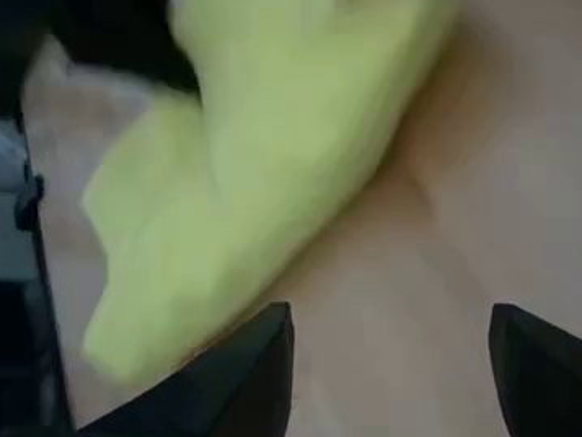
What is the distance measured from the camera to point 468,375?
19.8 centimetres

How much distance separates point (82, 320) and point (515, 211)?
36.1 centimetres

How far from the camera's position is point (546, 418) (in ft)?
0.26

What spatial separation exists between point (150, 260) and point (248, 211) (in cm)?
9.2

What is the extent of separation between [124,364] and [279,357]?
0.27 meters

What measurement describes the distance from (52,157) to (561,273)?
493 mm

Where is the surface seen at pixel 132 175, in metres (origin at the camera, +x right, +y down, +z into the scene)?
(-0.105, -0.029, 0.369)

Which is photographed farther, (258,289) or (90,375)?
(90,375)

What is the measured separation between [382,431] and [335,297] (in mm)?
64

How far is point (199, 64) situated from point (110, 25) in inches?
1.86

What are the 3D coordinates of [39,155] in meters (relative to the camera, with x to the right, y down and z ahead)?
(-0.255, -0.064, 0.567)

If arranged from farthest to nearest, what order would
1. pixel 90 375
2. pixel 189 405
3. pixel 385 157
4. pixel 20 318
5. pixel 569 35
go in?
pixel 20 318
pixel 90 375
pixel 385 157
pixel 569 35
pixel 189 405

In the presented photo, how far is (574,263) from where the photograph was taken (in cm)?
17.6

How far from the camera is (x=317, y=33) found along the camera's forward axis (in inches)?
9.12

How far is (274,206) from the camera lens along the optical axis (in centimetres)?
24.7

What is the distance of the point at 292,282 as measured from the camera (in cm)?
27.6

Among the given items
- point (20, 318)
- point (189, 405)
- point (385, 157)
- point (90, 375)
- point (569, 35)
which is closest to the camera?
point (189, 405)

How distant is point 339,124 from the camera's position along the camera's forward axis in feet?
0.73

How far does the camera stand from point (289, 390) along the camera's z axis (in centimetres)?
9.9

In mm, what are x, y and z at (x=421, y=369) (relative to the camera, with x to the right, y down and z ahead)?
(54, 62, 213)

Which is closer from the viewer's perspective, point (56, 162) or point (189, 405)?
point (189, 405)

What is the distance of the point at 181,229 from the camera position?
29.5 centimetres

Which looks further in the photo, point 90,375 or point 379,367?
point 90,375
